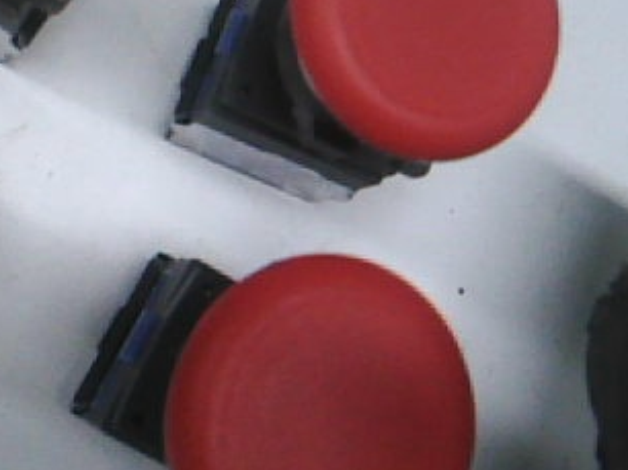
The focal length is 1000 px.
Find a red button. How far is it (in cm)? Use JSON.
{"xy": [319, 401], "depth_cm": 11.7}
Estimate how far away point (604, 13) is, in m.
0.232
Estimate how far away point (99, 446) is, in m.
0.180
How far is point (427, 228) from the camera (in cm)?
20.9
